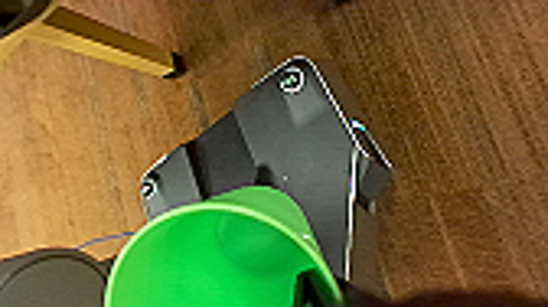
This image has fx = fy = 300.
is the spot at pixel (197, 171) closer than 2 m to the camera
Yes.
Let me know the depth of the spot at pixel (21, 129). Use a full sentence.
Along the camera's viewing axis, the spot at pixel (21, 129) is 1.857 m out.
What is the depth value of the spot at pixel (17, 200)? Use a full sentence.
From the viewpoint of this photo, the spot at pixel (17, 200) is 1.945 m away.
If you stretched a string from the spot at pixel (27, 223) straight to the spot at pixel (197, 171), how long would it be? Use a full sentence.
The distance of the spot at pixel (27, 223) from the spot at pixel (197, 171) is about 1.813 m.
